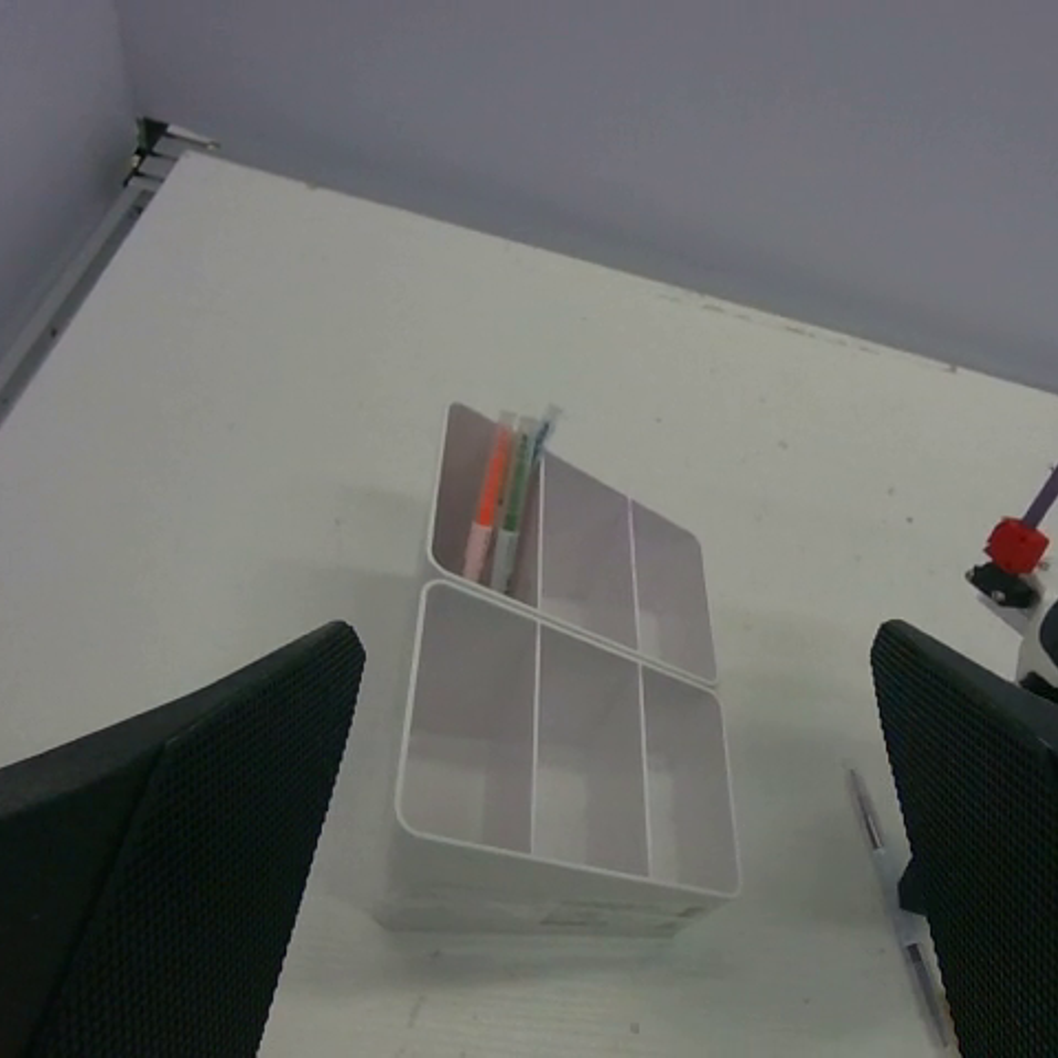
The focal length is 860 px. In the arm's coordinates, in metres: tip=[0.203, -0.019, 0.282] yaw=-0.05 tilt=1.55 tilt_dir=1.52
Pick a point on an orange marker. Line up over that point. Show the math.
Orange marker: at (488, 490)
Going straight down, the gripper lands at: (424, 1013)
Error right in the image ≈ -0.015 m (measured in the arm's xy plane; from this camera angle, the point appears right of the landing spot)
Error up in the image ≈ 0.193 m
Image right, in the arm's axes = (cos(yaw), sin(yaw)) = (cos(-0.05), sin(-0.05)) = (0.999, -0.050)
Image up, in the arm's axes = (-sin(yaw), cos(yaw)) = (0.050, 0.999)
Move = error right × image right + error up × image up = -0.015 × (0.999, -0.050) + 0.193 × (0.050, 0.999) = (-0.005, 0.194) m
Goal = tip + move = (0.203, -0.019) + (-0.005, 0.194) = (0.198, 0.175) m
Distance to move = √((-0.005)² + 0.194²) = 0.194 m
Lined up already (within 0.02 m)? 0.194 ≥ 0.02, so no
